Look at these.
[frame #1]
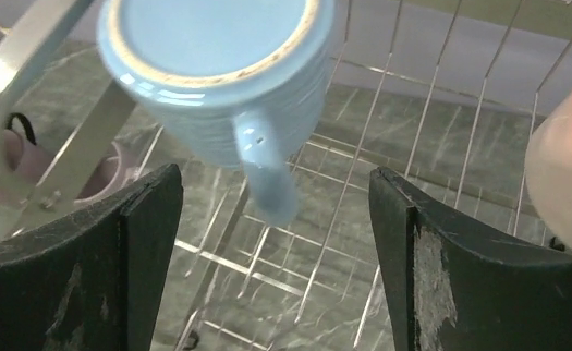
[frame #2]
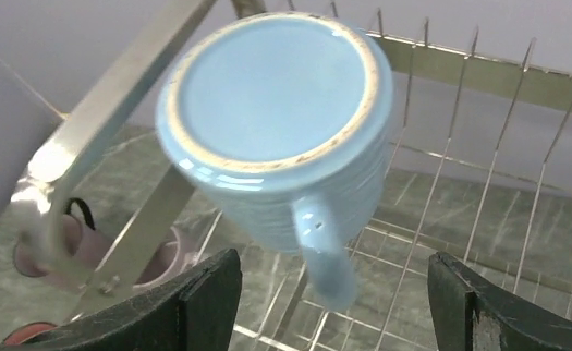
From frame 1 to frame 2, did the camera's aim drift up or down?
up

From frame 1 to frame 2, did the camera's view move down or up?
up

